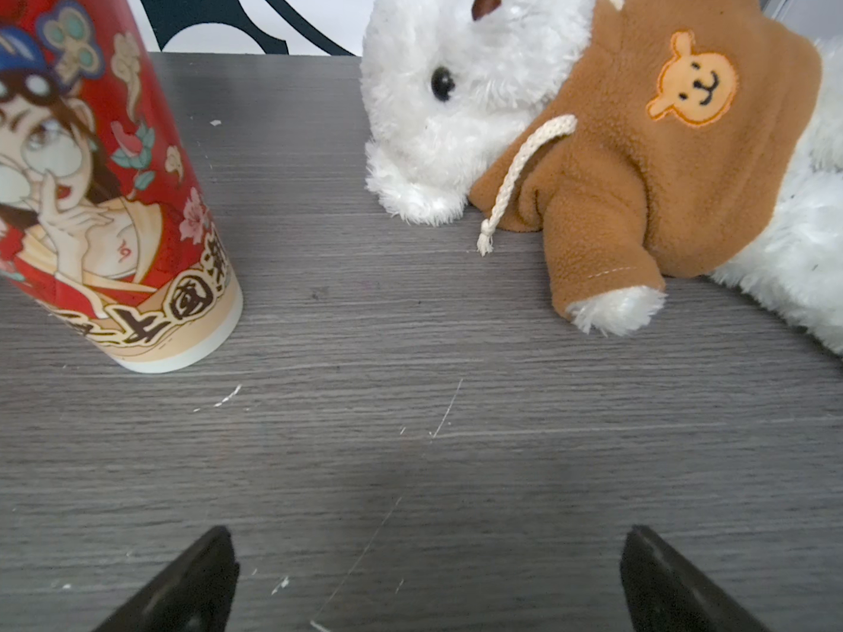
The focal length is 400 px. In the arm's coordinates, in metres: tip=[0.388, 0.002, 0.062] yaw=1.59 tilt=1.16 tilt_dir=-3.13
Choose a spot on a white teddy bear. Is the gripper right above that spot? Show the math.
White teddy bear: pixel (626, 143)
Where the gripper would land: (437, 582)
Offset right in the image ~ 0.080 m
Offset up in the image ~ 0.138 m
Image right, in the arm's axes = (cos(yaw), sin(yaw)) = (cos(1.59), sin(1.59)) = (-0.019, 1.000)
Image up, in the arm's axes = (-sin(yaw), cos(yaw)) = (-1.000, -0.019)
Move = offset right * image right + offset up * image up = 0.080 * (-0.019, 1.000) + 0.138 * (-1.000, -0.019) = (-0.140, 0.077) m
Goal = tip + move = (0.388, 0.002) + (-0.140, 0.077) = (0.248, 0.079) m
Distance to move = sqrt((-0.140)**2 + 0.077**2) = 0.160 m
Lined up (within 0.02 m)? 0.160 >= 0.02, so no
